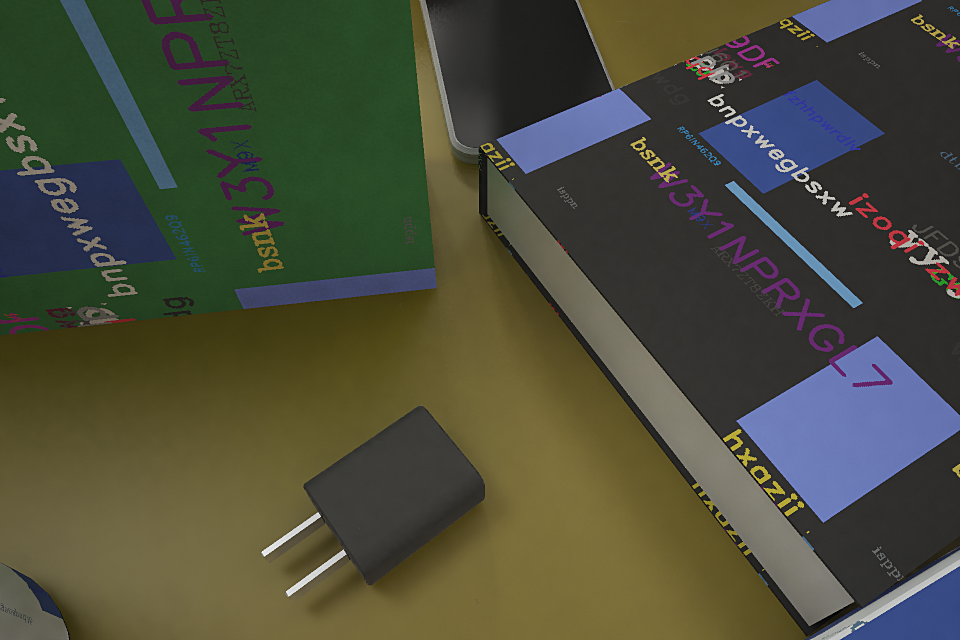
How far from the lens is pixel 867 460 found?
18.2 centimetres

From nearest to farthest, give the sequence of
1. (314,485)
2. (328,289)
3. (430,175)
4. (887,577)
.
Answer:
1. (887,577)
2. (314,485)
3. (328,289)
4. (430,175)

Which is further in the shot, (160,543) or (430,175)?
(430,175)

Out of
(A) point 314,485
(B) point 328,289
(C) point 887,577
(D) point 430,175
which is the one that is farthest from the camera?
(D) point 430,175

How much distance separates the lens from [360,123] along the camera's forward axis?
18.9cm

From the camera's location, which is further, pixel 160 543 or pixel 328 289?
pixel 328 289

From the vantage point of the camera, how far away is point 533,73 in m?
0.303

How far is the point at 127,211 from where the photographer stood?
20.4 centimetres

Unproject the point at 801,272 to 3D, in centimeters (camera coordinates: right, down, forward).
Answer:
(9.3, -1.4, 21.4)

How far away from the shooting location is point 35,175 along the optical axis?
189 millimetres

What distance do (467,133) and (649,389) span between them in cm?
12.7

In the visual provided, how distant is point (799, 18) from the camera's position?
0.919 ft

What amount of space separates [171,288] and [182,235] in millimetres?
27

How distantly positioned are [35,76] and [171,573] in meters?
0.130

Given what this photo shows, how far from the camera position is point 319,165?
0.653ft

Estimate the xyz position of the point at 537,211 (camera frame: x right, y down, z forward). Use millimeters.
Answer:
(18, -34, 227)

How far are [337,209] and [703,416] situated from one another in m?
0.117

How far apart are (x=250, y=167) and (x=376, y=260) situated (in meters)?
0.053

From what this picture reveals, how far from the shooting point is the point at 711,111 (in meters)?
0.252

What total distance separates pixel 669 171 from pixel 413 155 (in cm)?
8.7

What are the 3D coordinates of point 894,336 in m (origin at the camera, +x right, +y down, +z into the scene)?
(0.114, 0.005, 0.202)

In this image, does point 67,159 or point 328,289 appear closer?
point 67,159

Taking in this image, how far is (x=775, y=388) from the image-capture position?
0.193 meters
